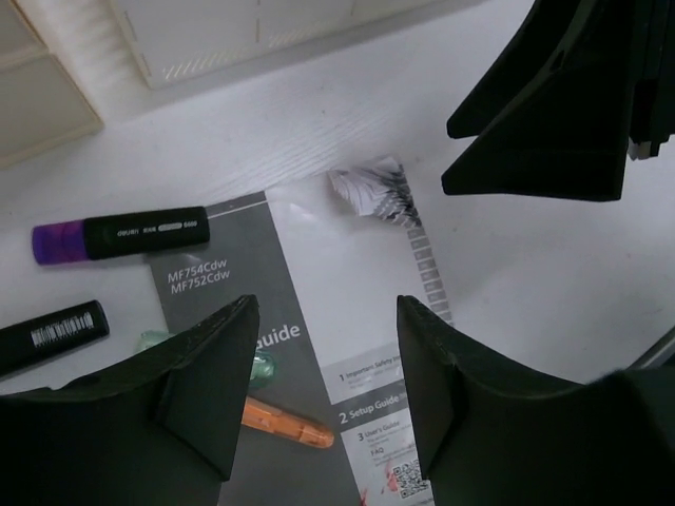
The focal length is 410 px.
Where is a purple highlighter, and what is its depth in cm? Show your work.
Position in the image: (116, 234)
Opposite edges: (31, 246), (208, 224)
Span in the image = √((208 - 31)² + (246 - 224)²) = 178 px
Real span ≈ 10.6 cm
Depth = focal length · real span / span in the image = 410 · 10.6 / 178 = 24.4 cm
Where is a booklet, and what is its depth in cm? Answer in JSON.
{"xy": [316, 274], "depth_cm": 29.4}
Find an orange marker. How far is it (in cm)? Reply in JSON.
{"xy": [286, 423], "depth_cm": 24.8}
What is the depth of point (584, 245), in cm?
35.0
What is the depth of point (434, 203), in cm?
32.6
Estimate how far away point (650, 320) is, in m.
0.351
